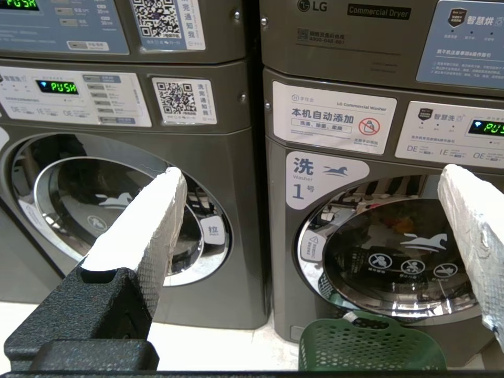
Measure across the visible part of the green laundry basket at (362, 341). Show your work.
Actual size ≈ 36.7 cm
Opposite edges: (299, 341), (436, 341)
Apparent size = 436 - 299 = 137 px
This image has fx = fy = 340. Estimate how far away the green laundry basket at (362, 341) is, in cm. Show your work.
Depth = focal length * actual size / apparent size = 340 * 36.7 / 137 = 91.1 cm
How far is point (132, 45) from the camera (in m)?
0.523
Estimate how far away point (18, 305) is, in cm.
130.5
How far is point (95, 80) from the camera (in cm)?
57.0
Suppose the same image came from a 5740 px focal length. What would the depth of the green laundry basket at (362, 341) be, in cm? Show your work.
Depth = focal length * actual size / apparent size = 5740 * 36.7 / 137 = 1537.6 cm
